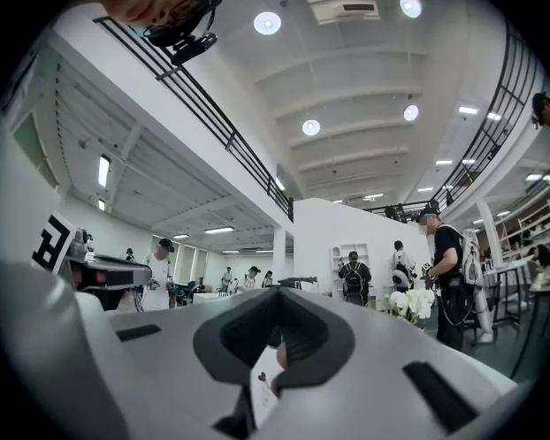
the depth at the point at x=393, y=246?
[A] 4.50 m
[B] 2.92 m
Answer:
B
Is the point at x=384, y=243 nearer than 1 m to the camera or not?
[A] No
[B] Yes
Answer:
A
Estimate the true distance between the point at x=249, y=151 and the point at x=331, y=166.
[A] 7.88 m
[B] 4.92 m
[C] 1.92 m
[D] 3.07 m
Answer:
B
How much distance separates the camera from the point at x=331, y=166?
[A] 1.72 m
[B] 3.28 m
[C] 6.26 m
[D] 11.94 m
Answer:
C
At what distance from the camera does the point at x=369, y=122 appear?
[A] 7.72 m
[B] 4.00 m
[C] 2.08 m
Answer:
B
Tell me how far it is between the point at x=316, y=123 and the point at x=185, y=163.
[A] 2.47 m
[B] 3.71 m
[C] 1.65 m
Answer:
B
Estimate how far from the lens the point at x=249, y=151 is.
[A] 2.93 m
[B] 6.21 m
Answer:
A
Which one is closer up, the point at x=185, y=163 or the point at x=316, y=123?
[A] the point at x=185, y=163
[B] the point at x=316, y=123
Answer:
A
